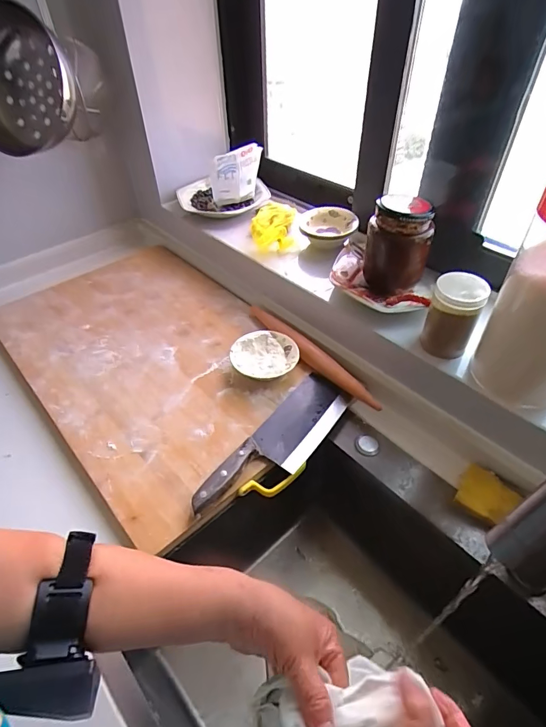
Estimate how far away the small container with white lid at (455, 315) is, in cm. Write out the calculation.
Edges: (469, 273), (433, 355)
Real size ≈ 12.2 cm
Size in pixels = √((469 − 433)² + (355 − 273)²) = 90 px
Focal length ≈ 410 px
Distance from the camera = focal length × real size / size in pixels = 410 × 12.2 / 90 = 55.6 cm
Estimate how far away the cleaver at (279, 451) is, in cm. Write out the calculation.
Edges: (327, 380), (195, 516)
Real size ≈ 26.6 cm
Size in pixels = √((327 − 195)² + (516 − 380)²) = 190 px
Distance from the camera = focal length × real size / size in pixels = 410 × 26.6 / 190 = 57.4 cm
